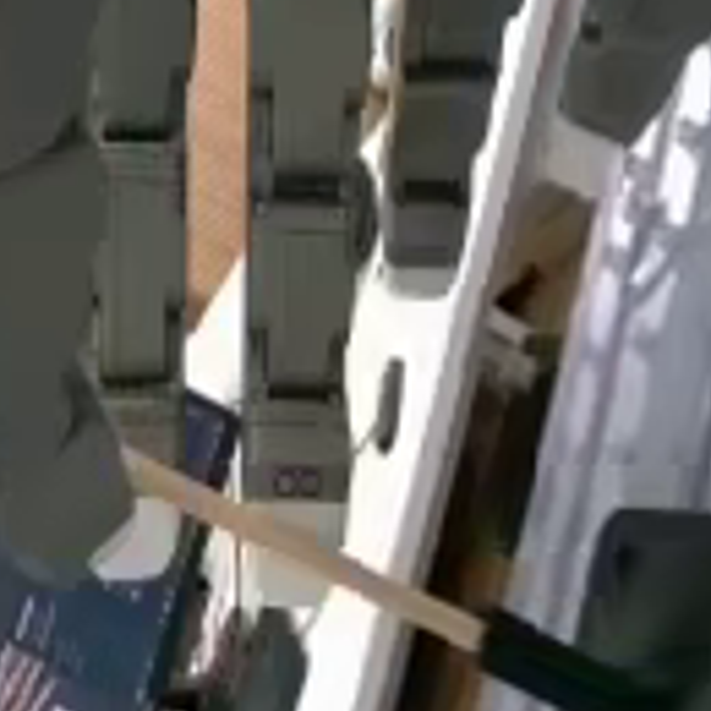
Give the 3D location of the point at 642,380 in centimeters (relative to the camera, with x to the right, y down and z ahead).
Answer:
(8.0, 0.5, 21.8)

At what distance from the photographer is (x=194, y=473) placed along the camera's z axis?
847mm

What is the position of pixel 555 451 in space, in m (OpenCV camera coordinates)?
(0.063, 0.023, 0.245)

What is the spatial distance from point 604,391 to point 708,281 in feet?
0.120

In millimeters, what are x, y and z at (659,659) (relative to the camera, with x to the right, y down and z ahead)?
(64, 48, 164)

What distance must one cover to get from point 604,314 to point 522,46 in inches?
16.04

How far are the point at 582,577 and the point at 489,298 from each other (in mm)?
384

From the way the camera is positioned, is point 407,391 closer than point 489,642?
No

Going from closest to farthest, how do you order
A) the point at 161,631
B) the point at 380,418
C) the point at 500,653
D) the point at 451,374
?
the point at 500,653
the point at 451,374
the point at 380,418
the point at 161,631

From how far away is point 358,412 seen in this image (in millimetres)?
729

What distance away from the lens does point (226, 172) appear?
2553 millimetres

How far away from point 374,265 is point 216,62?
195.1 centimetres

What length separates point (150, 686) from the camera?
2.712 ft

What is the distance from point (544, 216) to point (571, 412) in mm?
1796

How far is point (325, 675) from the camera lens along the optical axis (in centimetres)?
59.0

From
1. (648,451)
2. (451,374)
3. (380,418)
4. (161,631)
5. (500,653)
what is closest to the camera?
(500,653)

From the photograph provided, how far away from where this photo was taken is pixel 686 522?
16.8 cm

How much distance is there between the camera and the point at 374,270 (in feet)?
2.772

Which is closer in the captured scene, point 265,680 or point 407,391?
point 407,391

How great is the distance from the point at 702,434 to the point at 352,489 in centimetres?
47.3

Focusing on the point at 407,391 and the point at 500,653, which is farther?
the point at 407,391

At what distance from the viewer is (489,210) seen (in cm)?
58.6

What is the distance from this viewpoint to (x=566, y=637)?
213 millimetres
